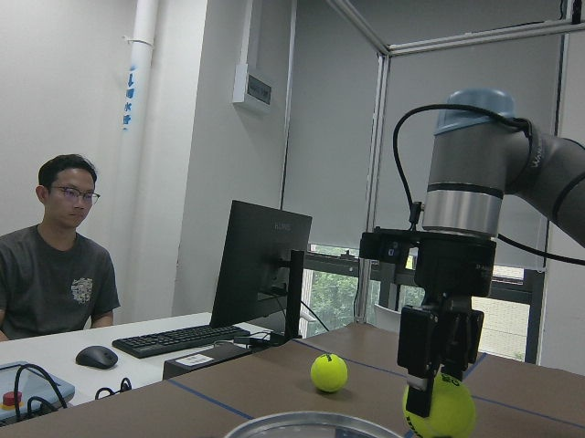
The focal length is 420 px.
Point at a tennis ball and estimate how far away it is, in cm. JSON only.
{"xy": [327, 369], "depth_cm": 76.4}
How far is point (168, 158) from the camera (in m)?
2.404
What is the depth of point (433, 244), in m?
0.419
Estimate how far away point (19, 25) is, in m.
2.136
